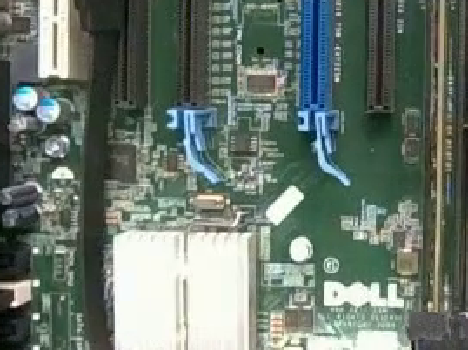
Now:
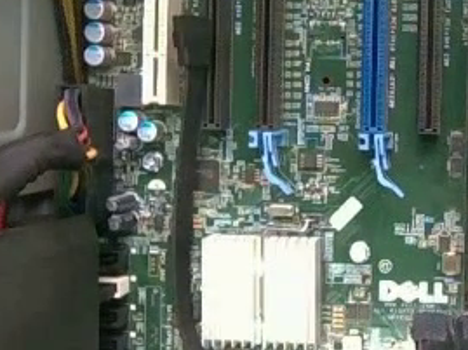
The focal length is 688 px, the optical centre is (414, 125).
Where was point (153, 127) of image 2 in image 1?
[57, 106]
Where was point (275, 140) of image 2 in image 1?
[200, 120]
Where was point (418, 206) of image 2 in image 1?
[368, 196]
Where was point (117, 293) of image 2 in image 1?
[15, 301]
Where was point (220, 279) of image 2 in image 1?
[135, 283]
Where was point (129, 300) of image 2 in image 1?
[31, 309]
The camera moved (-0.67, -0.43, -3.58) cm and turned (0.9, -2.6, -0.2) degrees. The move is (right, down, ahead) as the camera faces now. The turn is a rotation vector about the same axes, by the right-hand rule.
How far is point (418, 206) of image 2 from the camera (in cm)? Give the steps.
Match in image 1: (368, 196)
Lens distortion: small
Corrected for the turn = (368, 196) rotated by (-0.9, 2.6, 0.2) degrees = (399, 207)
Parallax in x = 399 - 418 = -19 px
Pixels from centre = 399 - 414 = -15 px
Depth = (focal length · move right - pixels from centre · move ahead) / parallax = (688 · (-0.67) - (-15) · (-3.58)) / (-19) = (-460.96 - 53.7) / (-19) = -514.66 / (-19) = 27.1 cm
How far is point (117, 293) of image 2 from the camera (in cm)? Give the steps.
Match in image 1: (15, 301)
Lens distortion: too large to triangulate
Estimated depth ≈ 26.5 cm
